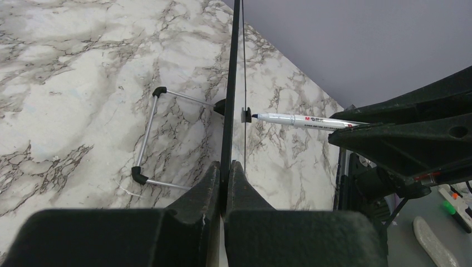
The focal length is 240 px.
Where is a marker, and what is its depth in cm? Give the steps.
Pixel: (304, 122)
Opposite edges: (252, 116), (351, 127)
Apparent size = √((351 - 252)² + (127 - 116)²) = 100 px
Physical size ≈ 8.0 cm
Distance from the camera = focal length × physical size / apparent size = 240 × 8.0 / 100 = 19.2 cm
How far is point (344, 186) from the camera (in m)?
0.504
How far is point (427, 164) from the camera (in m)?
0.188
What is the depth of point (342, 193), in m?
0.490
